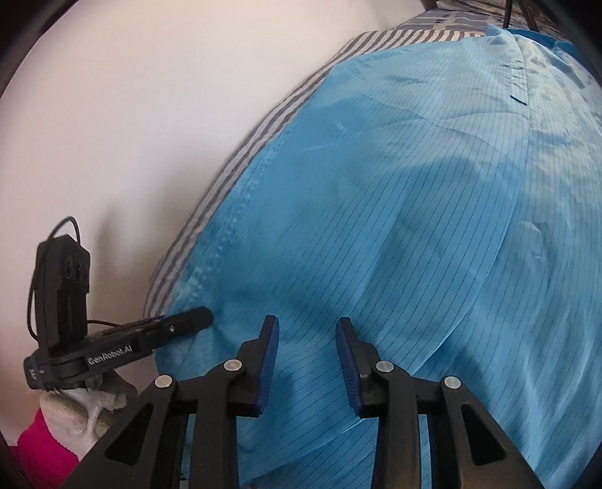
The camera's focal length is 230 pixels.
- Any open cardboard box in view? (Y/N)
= N
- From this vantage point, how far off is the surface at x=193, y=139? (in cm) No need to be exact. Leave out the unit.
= 31
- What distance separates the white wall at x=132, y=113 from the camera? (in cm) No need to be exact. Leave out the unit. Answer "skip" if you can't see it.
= 23
